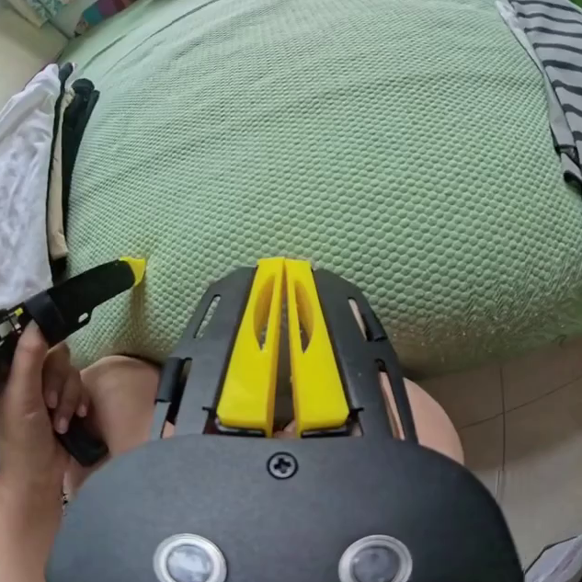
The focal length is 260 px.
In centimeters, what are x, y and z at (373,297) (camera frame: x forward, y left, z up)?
(15.7, -5.2, -0.4)

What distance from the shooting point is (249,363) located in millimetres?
74

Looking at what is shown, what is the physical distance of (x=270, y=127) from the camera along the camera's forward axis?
7.64 inches

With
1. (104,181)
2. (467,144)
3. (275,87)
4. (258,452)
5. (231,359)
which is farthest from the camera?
(104,181)

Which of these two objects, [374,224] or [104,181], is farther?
[104,181]

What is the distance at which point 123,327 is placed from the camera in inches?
8.25

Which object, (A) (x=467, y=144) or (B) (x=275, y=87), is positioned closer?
(A) (x=467, y=144)

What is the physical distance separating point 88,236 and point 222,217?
18.9 centimetres

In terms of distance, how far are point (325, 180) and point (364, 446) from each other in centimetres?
16.6

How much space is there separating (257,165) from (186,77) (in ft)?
0.701

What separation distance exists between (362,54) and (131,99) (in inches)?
12.70

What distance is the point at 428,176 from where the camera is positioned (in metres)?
0.150

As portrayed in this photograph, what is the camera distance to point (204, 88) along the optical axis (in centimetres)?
23.0

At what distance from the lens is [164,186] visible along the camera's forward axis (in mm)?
216

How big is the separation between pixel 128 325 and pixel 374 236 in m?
0.219

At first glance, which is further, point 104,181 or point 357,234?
point 104,181

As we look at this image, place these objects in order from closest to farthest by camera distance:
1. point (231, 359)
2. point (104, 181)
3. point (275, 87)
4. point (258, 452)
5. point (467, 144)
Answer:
point (258, 452), point (231, 359), point (467, 144), point (275, 87), point (104, 181)

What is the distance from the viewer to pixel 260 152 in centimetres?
19.2

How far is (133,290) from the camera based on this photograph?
208 mm

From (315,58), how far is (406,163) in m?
0.160

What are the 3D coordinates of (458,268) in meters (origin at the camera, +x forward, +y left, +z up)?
(0.142, -0.106, 0.012)

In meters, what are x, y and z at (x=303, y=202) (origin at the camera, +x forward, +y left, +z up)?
(0.173, -0.009, 0.062)

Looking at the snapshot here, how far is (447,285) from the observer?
0.477 ft
